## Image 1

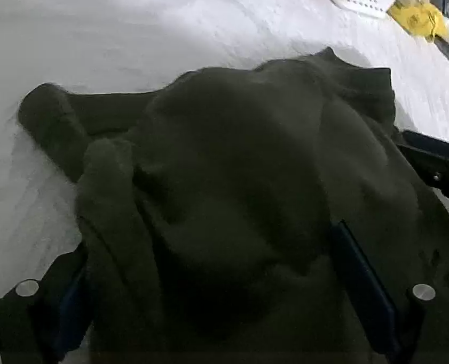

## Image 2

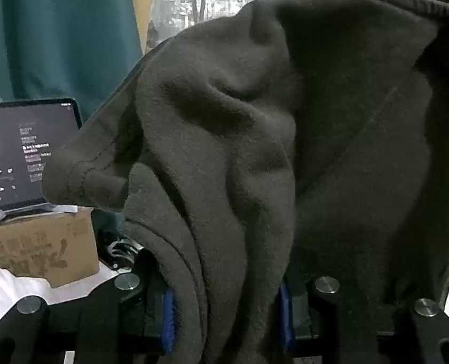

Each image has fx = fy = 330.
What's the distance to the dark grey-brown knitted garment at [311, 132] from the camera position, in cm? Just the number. 11.3
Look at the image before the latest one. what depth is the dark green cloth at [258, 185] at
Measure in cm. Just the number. 11.9
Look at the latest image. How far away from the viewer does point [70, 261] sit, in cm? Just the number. 45.6
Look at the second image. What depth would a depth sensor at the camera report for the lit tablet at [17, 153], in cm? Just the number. 40.0
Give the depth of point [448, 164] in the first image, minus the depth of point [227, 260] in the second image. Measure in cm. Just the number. 6.2
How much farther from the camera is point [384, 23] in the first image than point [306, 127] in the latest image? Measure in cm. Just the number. 22.5
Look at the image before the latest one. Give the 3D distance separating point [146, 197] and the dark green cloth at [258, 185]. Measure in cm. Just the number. 4.0
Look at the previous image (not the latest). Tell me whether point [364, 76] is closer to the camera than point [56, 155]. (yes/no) No.
